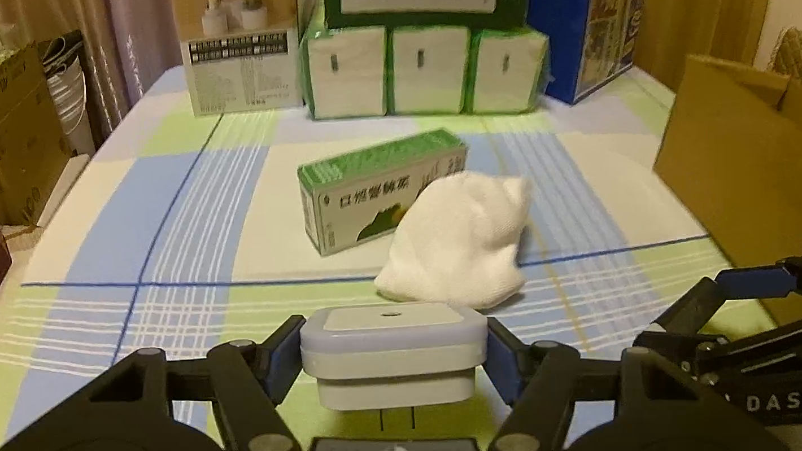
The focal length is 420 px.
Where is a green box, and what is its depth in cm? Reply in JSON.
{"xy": [357, 196], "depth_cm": 26.5}
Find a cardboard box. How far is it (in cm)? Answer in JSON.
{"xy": [737, 153], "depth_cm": 25.3}
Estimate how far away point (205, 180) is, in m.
0.346
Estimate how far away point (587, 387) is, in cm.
8.7
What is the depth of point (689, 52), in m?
0.662
